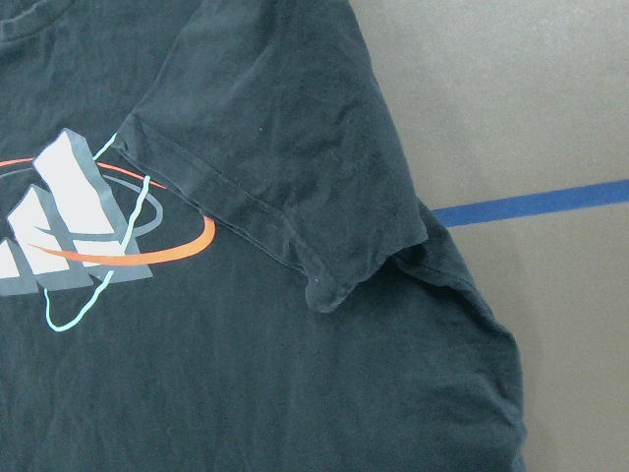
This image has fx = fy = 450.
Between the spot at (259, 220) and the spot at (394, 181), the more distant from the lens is the spot at (259, 220).
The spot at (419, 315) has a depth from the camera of 0.232 meters.
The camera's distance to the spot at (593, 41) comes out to 0.206 meters.
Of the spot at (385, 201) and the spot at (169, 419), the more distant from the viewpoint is the spot at (169, 419).
